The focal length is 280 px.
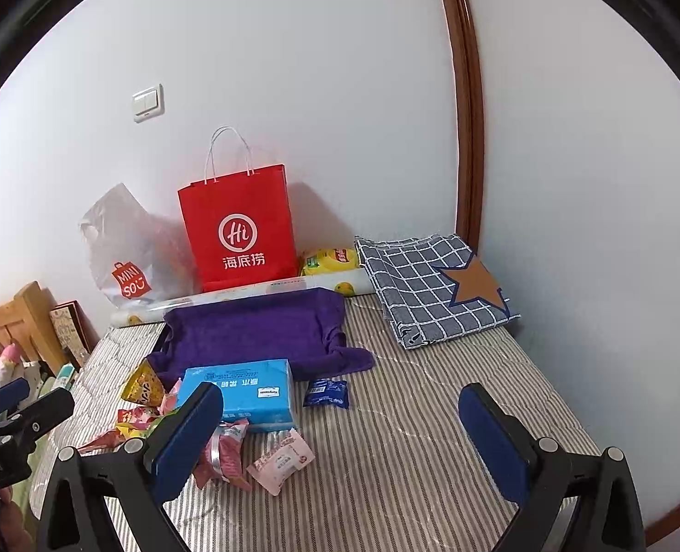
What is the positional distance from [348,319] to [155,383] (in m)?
0.36

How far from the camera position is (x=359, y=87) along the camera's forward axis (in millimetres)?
571

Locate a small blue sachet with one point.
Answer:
(325, 394)

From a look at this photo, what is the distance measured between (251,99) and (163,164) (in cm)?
26.5

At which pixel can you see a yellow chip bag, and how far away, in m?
(330, 261), 0.662 m

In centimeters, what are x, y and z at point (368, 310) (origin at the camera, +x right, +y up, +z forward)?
(5.6, -6.9, 55.9)

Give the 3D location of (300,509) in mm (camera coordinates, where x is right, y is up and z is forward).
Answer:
(-43, -246, 223)

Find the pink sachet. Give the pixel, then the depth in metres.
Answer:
[279, 460], 0.262 metres

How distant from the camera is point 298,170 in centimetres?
64.3

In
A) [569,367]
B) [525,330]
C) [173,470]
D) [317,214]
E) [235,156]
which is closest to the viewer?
[173,470]

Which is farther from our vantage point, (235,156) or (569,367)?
(235,156)

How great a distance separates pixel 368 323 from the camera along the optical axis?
523 mm

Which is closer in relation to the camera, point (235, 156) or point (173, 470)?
point (173, 470)

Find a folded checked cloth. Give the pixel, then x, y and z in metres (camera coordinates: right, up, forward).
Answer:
(439, 288), at (0.200, -0.024, 0.549)

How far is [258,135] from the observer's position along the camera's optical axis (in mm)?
589

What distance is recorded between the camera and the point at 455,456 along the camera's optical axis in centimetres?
26.7

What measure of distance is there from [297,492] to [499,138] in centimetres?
76.6

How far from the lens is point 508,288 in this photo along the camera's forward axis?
60.2 cm

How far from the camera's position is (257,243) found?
0.58 metres

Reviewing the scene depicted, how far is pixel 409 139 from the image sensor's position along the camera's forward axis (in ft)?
2.11

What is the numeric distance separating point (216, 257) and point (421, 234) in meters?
0.53
